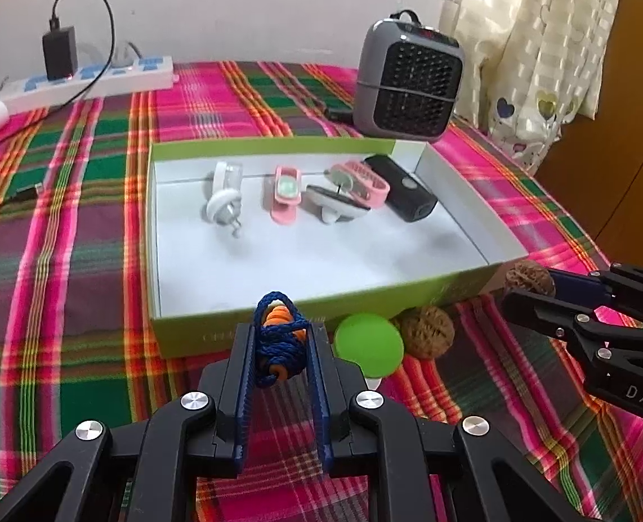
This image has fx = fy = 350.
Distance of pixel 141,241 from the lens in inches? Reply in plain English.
The depth is 7.7 inches.

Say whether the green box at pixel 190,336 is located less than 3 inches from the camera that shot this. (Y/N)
N

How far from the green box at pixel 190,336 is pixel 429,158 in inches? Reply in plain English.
About 10.1 inches.

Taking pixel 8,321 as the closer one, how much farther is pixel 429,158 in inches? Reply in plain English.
Depth difference is 6.6 inches.

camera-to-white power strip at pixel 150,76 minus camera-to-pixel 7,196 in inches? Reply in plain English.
The gap is 5.9 inches.

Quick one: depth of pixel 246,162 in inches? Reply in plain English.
Roughly 9.8 inches from the viewpoint.

